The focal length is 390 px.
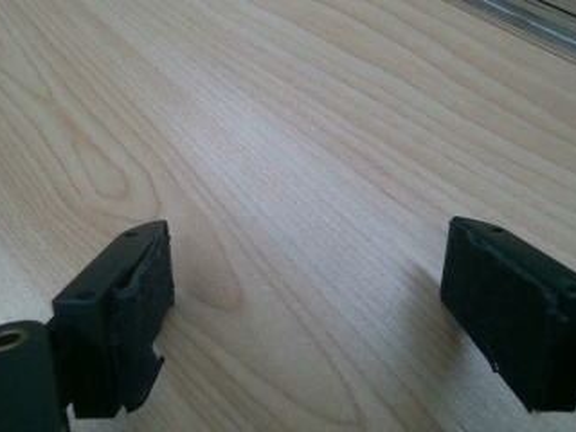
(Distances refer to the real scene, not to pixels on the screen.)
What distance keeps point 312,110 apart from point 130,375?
0.103m

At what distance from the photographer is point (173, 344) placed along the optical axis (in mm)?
98

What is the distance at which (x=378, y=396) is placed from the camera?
3.68 inches

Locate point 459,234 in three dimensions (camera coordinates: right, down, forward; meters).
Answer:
(0.037, 0.004, 0.085)

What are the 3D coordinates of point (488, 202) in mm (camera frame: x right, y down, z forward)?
(61, -4, 121)

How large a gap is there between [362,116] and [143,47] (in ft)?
0.299

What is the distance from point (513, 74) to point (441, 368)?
0.115 meters

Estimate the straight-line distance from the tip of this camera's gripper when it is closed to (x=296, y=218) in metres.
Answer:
0.007

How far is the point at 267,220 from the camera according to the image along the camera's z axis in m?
0.116

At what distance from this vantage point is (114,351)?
0.208 feet

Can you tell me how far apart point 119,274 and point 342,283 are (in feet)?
0.199

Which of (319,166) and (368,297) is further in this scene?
(319,166)

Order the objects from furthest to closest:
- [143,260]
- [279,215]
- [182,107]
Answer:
[182,107] → [279,215] → [143,260]

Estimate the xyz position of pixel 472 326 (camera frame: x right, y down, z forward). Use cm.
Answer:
(3.8, 2.3, 8.2)

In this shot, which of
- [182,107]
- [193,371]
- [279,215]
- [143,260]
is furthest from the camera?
[182,107]

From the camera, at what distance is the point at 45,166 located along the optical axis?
4.88 inches

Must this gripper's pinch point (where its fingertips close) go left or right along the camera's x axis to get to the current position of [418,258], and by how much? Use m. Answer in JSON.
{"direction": "right", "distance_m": 0.032}

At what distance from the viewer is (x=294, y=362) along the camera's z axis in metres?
0.097

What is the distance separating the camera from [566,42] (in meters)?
0.158

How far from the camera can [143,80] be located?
5.68 inches

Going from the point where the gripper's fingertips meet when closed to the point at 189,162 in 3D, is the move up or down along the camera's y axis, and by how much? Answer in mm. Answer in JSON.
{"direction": "up", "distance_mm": 24}

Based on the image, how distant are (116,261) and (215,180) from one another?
0.057 m

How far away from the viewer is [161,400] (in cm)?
9.1

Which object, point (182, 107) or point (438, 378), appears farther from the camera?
point (182, 107)

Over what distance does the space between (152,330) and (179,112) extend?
8.6cm

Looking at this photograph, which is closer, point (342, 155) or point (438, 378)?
point (438, 378)

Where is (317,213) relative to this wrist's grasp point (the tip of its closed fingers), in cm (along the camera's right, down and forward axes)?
(0.4, -0.7, 0.5)
